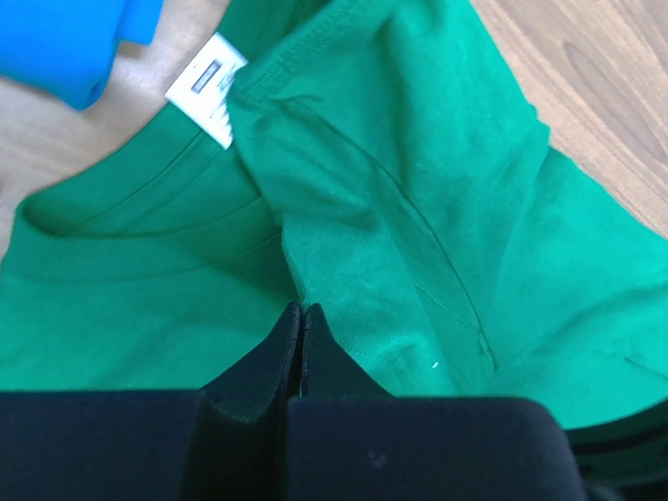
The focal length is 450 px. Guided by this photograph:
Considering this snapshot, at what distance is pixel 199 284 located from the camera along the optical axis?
0.202m

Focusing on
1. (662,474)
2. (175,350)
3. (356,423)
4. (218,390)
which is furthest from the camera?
(175,350)

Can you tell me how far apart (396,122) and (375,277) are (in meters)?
0.075

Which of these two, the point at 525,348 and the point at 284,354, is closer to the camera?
the point at 284,354

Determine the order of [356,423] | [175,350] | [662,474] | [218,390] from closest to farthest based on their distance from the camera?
[356,423] < [218,390] < [662,474] < [175,350]

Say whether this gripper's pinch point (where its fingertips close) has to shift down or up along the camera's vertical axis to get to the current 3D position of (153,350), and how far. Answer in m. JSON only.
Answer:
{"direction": "down", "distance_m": 0.024}

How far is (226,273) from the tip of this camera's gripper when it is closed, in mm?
71

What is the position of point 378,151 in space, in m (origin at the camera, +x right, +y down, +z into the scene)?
(0.021, -0.048, 0.222)

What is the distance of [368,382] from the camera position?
82 mm

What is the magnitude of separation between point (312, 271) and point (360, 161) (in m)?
0.062

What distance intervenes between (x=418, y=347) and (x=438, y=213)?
0.238 ft

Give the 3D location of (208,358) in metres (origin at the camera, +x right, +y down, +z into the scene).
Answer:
(-0.059, 0.051, 0.211)

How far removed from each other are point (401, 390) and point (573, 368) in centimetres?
20.2

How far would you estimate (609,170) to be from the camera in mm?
313

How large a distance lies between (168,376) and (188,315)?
1.19 inches

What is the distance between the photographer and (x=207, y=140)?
18.7cm

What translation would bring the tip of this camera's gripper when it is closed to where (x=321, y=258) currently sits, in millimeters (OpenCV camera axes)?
(3, -17, 52)

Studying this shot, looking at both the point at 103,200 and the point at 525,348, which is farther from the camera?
the point at 525,348

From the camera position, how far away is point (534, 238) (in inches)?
11.40

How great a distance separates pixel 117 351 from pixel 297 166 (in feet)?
0.373

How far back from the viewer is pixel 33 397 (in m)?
0.033

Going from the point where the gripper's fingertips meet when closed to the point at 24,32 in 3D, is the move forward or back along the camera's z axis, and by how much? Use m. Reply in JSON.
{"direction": "back", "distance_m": 0.028}

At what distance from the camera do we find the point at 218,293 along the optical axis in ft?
0.677

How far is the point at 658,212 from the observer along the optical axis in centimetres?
35.4

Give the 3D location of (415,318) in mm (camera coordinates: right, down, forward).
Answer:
(40, 34, 225)

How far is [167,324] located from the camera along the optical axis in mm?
199

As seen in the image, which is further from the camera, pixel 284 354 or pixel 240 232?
pixel 240 232
